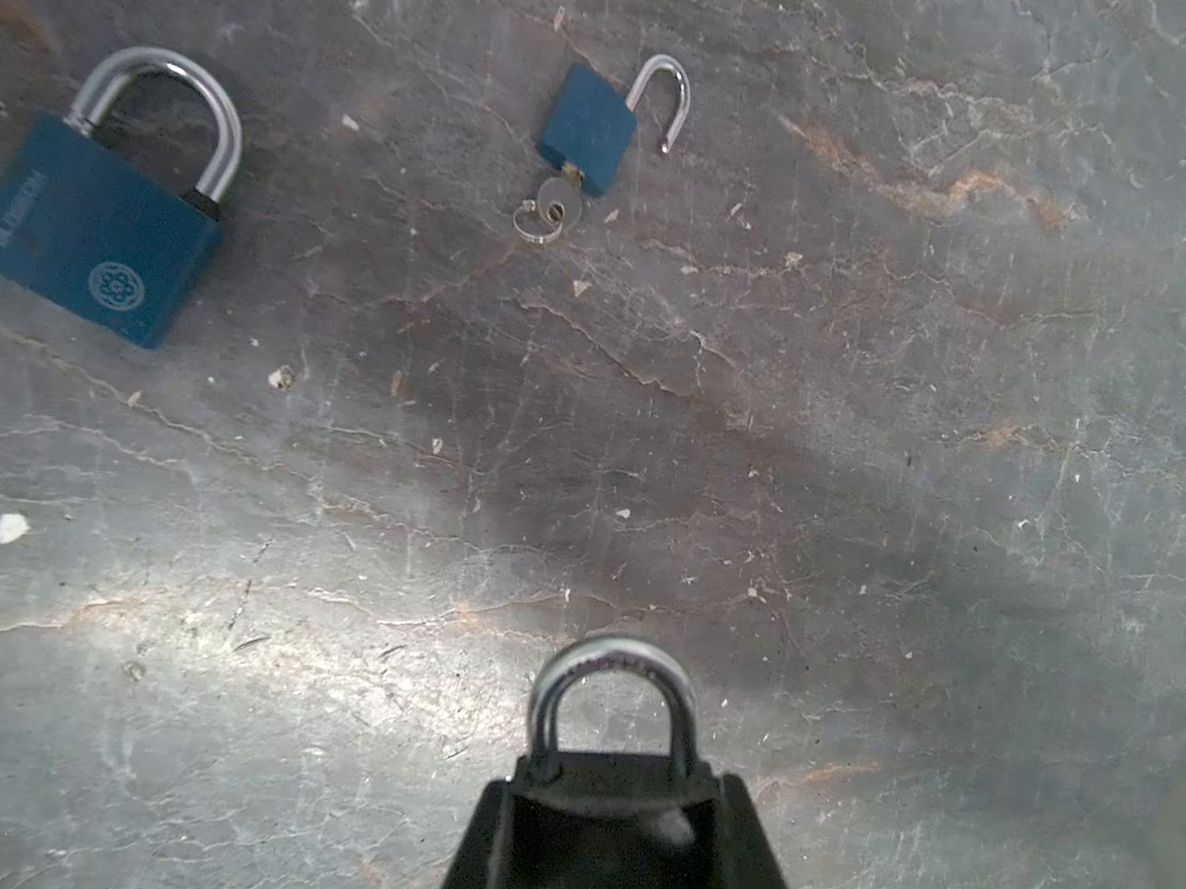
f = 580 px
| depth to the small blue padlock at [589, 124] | 17.4cm |
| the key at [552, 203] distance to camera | 17.9cm |
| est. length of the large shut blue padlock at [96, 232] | 6.3cm |
